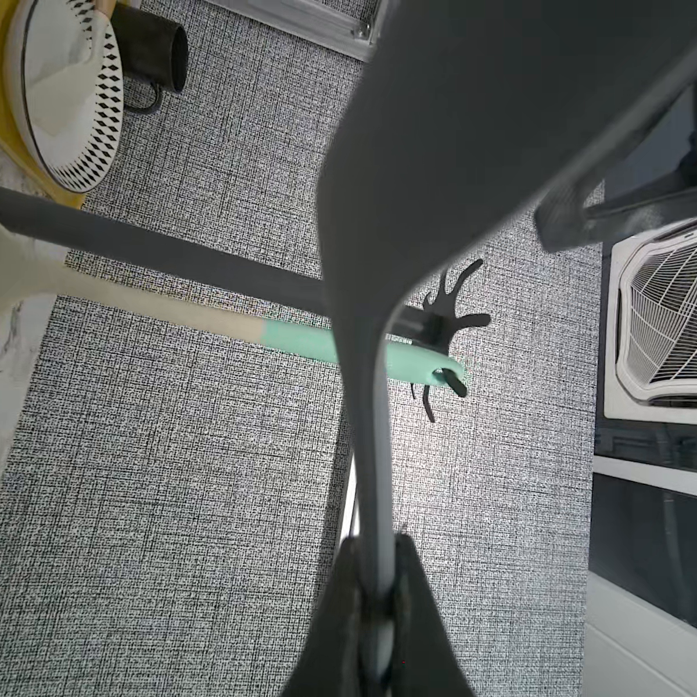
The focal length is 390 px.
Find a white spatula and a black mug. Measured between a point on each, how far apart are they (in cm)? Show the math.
White spatula: at (57, 95), depth ≈ 45.6 cm
Black mug: at (150, 37), depth ≈ 53.5 cm
Difference across the image ≈ 13.6 cm
Depth difference = 53.5 - 45.6 = 7.9 cm
Distance = √(difference across the image² + depth difference²) = √(13.6² + 7.9²) = 15.7 cm
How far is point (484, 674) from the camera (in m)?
0.654
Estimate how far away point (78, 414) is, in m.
0.532
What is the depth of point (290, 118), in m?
0.719
